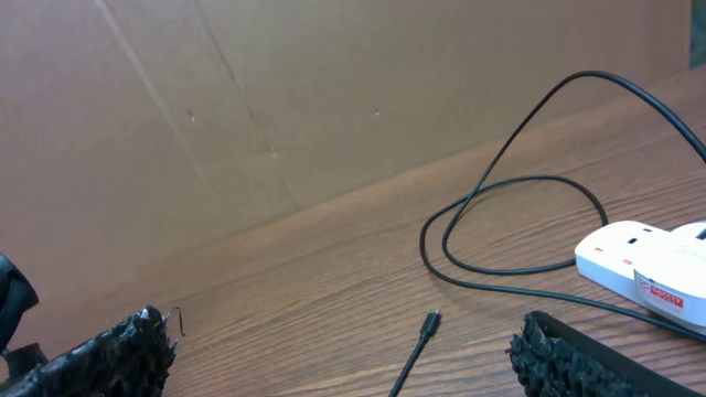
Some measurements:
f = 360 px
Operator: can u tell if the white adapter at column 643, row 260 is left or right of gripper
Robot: right
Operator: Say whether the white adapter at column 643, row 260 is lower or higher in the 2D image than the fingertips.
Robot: Higher.
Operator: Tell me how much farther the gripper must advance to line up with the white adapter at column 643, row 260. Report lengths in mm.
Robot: Approximately 137 mm.
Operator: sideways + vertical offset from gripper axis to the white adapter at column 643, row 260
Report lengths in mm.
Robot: Right 206 mm, then down 73 mm.
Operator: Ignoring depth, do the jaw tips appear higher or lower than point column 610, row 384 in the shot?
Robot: Higher.
